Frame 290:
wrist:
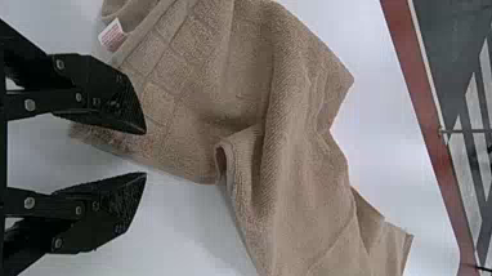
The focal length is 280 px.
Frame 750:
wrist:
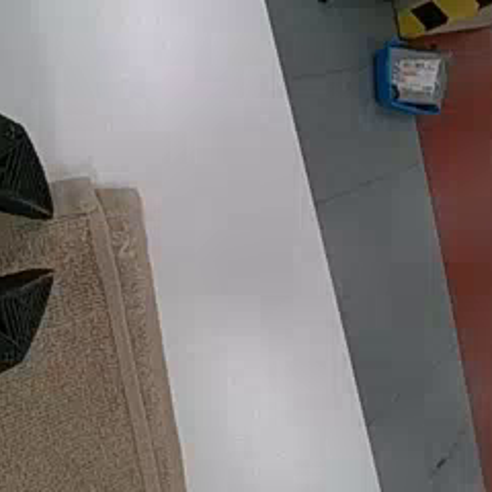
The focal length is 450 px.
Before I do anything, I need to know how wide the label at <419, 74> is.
about 15.8 centimeters
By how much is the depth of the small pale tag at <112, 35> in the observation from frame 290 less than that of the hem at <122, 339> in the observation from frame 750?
3.8 centimeters
